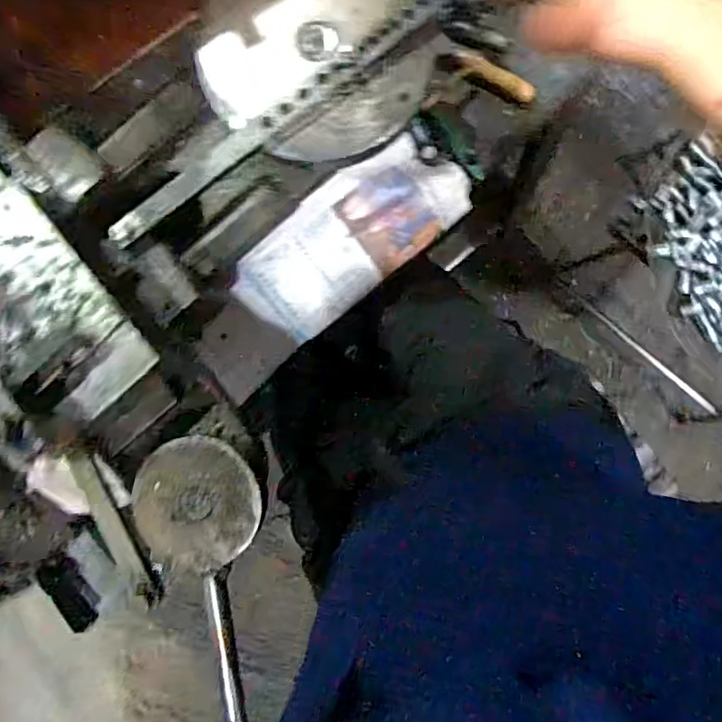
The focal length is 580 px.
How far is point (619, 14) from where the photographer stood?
0.286m

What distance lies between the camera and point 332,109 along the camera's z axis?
46.6 centimetres

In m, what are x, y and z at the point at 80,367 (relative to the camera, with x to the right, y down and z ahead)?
(-0.202, 0.004, 0.436)

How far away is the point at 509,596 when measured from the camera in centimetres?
51.2

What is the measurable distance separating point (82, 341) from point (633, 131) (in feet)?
1.861

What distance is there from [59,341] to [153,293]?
8.5 cm

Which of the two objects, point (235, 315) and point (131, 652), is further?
point (131, 652)

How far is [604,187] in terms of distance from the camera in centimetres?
62.9

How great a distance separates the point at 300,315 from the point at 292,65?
0.233 meters

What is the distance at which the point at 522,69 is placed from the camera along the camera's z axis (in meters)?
0.568

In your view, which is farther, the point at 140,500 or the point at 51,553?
the point at 51,553

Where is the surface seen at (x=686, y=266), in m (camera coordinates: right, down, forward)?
(0.349, -0.101, 0.594)

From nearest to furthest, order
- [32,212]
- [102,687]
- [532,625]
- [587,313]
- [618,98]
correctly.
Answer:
[32,212] → [532,625] → [618,98] → [587,313] → [102,687]

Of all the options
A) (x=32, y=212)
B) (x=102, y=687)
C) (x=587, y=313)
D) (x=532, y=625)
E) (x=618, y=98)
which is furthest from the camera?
(x=102, y=687)

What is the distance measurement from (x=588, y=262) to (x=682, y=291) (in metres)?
0.106

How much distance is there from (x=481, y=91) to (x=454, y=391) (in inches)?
12.38

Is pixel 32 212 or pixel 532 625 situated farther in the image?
pixel 532 625

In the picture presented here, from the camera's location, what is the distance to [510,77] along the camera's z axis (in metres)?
0.569

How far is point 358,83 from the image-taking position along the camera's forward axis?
0.463 metres

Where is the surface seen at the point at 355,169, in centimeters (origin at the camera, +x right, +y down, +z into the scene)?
(-0.4, -19.1, 57.8)

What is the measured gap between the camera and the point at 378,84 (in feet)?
1.526

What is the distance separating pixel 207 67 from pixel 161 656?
1406 millimetres

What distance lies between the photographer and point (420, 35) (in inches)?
17.90
